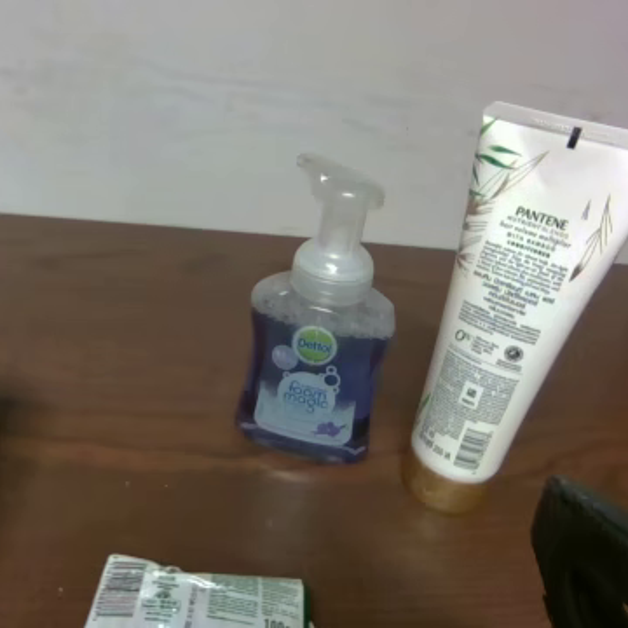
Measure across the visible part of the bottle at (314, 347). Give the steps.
Real size ≈ 16.5 cm
Opposite edges: (291, 452), (354, 171)
Apparent size = √((354 - 291)² + (452 - 171)²) = 288 px
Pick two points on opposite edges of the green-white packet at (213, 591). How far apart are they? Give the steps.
Real size ≈ 8.3 cm
Opposite edges: (98, 591), (304, 591)
Apparent size = 304 - 98 = 206 px
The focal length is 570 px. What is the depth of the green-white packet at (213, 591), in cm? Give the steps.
Depth = focal length × real size / apparent size = 570 × 8.3 / 206 = 23.0 cm
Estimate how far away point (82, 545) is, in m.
0.28
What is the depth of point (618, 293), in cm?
59.7
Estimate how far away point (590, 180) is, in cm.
22.7
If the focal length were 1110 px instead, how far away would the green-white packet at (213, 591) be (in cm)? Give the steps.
Depth = focal length × real size / apparent size = 1110 × 8.3 / 206 = 44.7 cm
